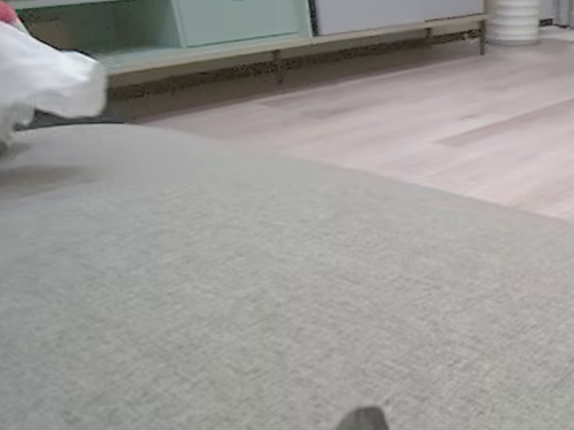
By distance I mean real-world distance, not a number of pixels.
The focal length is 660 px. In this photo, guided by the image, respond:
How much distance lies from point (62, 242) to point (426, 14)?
263.6 centimetres

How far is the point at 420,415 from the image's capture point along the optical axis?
147 millimetres

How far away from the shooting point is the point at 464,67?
275.6 centimetres

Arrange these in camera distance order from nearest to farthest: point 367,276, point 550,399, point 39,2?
point 550,399 < point 367,276 < point 39,2

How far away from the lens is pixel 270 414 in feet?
0.520

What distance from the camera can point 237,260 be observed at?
0.251 m

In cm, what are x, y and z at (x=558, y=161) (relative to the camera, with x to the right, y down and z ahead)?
(63.4, -14.8, 156.6)

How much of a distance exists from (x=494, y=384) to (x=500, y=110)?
202.7 centimetres

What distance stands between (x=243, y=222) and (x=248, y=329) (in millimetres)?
98

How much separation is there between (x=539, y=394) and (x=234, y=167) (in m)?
0.257

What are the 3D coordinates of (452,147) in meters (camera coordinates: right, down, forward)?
(0.416, -0.186, 1.764)

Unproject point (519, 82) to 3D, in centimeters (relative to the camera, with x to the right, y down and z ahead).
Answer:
(82.6, -50.2, 245.7)

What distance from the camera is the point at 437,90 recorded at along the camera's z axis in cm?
239.9

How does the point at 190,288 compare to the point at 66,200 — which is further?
the point at 66,200

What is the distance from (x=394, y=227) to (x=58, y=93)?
17.7 cm

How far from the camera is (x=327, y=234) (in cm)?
27.0

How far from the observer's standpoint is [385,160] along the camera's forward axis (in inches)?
66.63

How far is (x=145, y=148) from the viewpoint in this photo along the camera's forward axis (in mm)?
426

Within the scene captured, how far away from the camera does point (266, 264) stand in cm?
24.6

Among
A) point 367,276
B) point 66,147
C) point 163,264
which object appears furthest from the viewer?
point 66,147

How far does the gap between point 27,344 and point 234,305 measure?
5.5 centimetres

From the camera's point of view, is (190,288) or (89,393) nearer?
(89,393)
